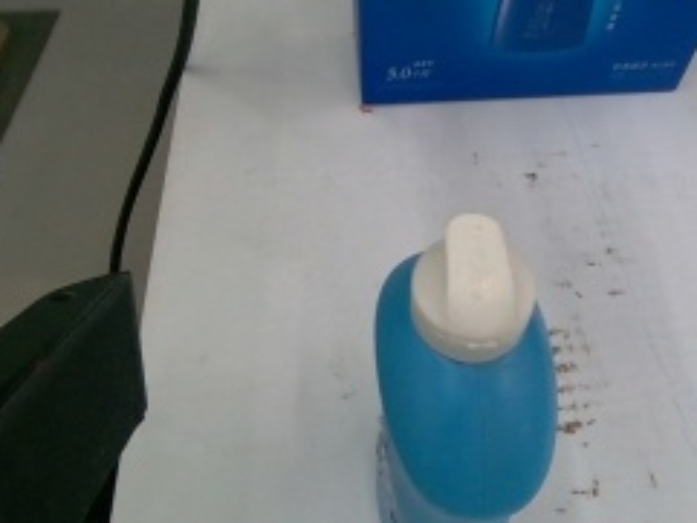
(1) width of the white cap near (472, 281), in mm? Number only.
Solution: 32
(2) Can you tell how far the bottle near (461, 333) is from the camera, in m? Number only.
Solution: 0.158
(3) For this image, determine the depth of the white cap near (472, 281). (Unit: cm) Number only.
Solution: 15.6
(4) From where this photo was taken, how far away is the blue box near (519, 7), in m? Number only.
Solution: 0.414
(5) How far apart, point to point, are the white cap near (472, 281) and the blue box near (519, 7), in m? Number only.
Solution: 0.320
